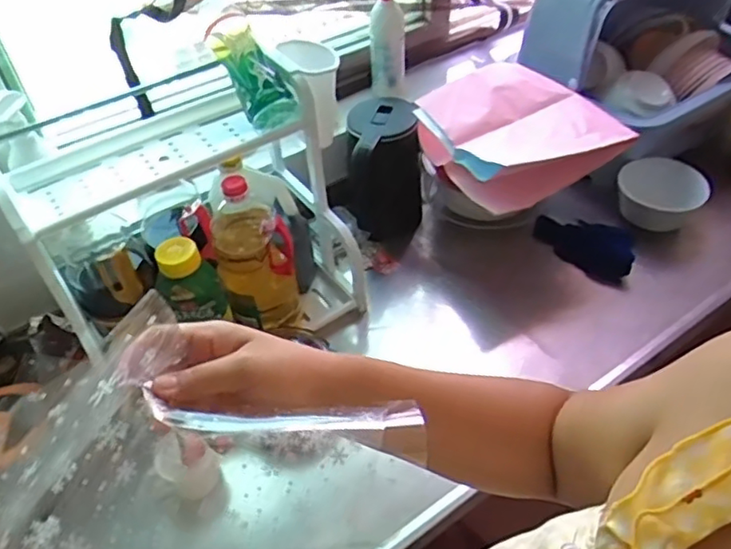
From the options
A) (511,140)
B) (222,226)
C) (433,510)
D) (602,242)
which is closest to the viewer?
(433,510)

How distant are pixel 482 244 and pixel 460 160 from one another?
7.29 inches

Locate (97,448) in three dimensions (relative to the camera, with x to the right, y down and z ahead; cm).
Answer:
(-16.2, 10.6, 37.3)

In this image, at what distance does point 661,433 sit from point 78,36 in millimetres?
928

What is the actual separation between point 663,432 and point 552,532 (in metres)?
0.09

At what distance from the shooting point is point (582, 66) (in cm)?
118.5

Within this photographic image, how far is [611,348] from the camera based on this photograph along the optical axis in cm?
91.3

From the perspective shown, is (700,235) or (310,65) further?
(700,235)

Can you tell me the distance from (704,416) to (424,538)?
19.99 inches

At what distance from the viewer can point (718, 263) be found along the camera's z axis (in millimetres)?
1039

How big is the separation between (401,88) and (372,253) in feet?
1.07

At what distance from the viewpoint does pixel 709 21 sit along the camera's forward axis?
1268 millimetres

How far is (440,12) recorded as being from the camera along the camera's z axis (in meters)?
1.21

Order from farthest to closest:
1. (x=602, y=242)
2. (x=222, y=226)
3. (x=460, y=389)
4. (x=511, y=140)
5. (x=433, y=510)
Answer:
(x=602, y=242)
(x=511, y=140)
(x=222, y=226)
(x=433, y=510)
(x=460, y=389)

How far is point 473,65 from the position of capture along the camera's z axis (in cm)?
125.9

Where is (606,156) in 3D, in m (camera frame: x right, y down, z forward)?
(0.377, -0.185, 0.965)

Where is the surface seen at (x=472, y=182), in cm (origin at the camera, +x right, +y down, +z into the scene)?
(16.3, -14.1, 94.0)

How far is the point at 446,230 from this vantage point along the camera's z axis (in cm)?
107.4

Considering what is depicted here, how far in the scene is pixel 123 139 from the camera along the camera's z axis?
830mm

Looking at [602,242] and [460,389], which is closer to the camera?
[460,389]

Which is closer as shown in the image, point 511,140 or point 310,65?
point 310,65

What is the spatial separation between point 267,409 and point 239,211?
48.6cm

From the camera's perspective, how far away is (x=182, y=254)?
2.548 feet
